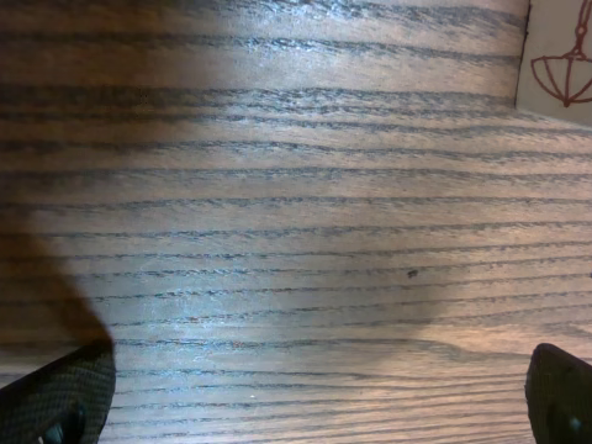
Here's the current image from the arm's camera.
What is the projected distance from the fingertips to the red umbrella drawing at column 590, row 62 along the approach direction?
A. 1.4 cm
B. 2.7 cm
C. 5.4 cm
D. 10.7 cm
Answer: A
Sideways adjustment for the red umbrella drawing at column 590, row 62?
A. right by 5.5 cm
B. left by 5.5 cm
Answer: A
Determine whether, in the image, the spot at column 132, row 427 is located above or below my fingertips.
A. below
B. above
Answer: A
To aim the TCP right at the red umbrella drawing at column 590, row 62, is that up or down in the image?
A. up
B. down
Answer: A
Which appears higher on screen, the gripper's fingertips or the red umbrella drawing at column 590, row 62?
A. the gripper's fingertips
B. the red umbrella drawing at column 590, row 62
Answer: B
